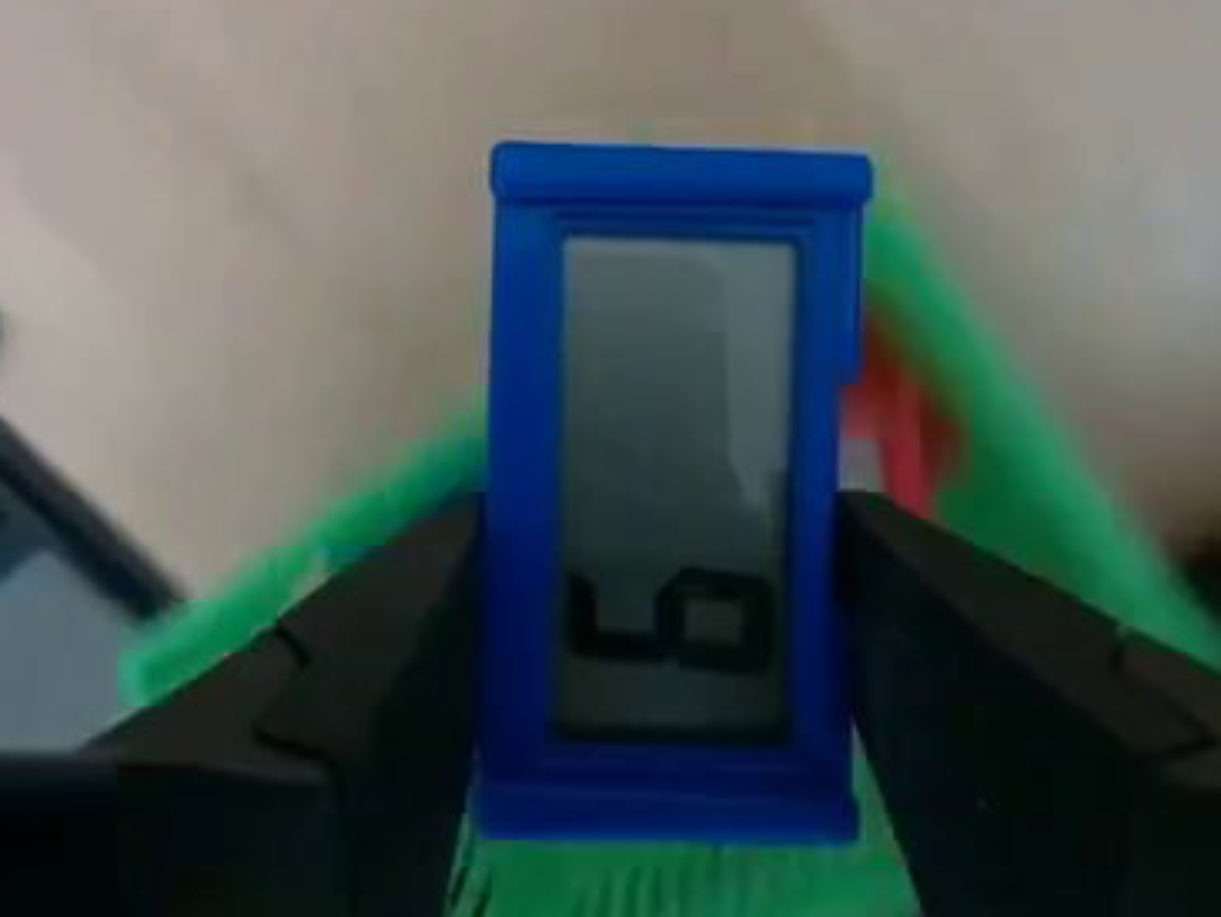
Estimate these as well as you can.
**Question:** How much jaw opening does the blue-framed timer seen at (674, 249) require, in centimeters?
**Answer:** 3.1 centimetres

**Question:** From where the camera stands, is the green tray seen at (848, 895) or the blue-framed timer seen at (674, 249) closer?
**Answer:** the blue-framed timer

